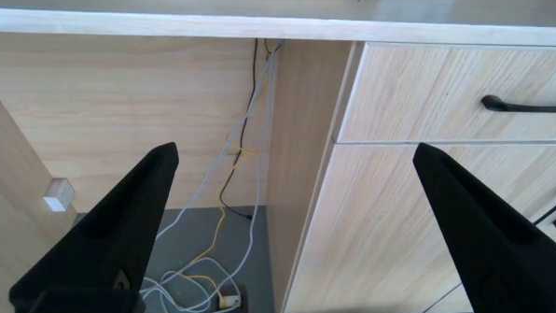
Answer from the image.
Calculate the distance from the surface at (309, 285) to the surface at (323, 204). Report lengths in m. 0.306
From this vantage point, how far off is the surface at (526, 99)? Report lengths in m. 0.333
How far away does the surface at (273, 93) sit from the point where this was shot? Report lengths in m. 0.873
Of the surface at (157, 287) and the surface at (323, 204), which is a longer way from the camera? surface at (157, 287)
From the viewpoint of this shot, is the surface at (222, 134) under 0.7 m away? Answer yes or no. No.
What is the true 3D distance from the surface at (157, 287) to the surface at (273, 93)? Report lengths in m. 0.797
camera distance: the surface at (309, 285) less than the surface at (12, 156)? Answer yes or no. Yes.
